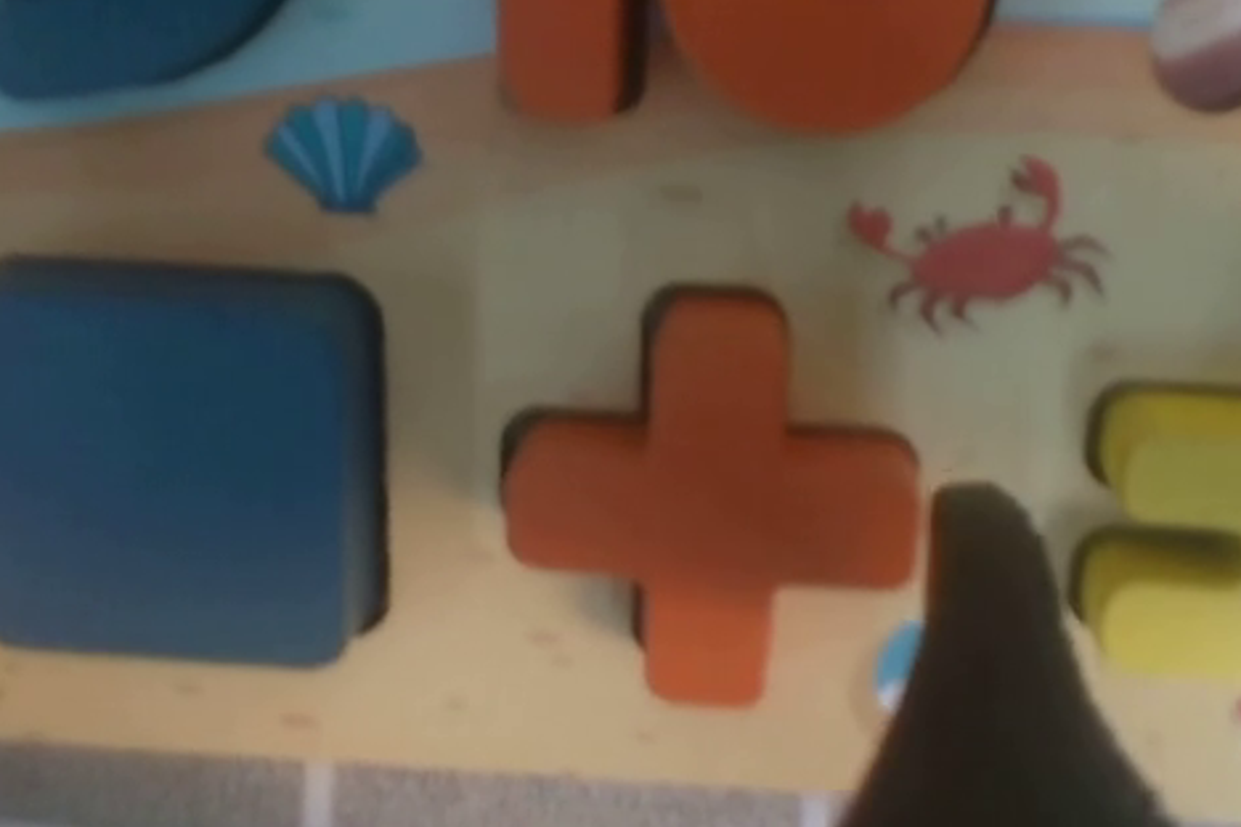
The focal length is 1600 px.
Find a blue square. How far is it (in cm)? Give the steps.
Location: (171, 433)
Opposite edges: (161, 266), (161, 656)
Size in pixels = 656 - 266 = 390 px
Actual size ~ 3.4 cm
Distance = focal length * actual size / size in pixels = 1600 * 3.4 / 390 = 13.9 cm
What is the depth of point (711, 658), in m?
0.139
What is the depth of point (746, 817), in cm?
15.5
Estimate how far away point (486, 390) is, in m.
0.139
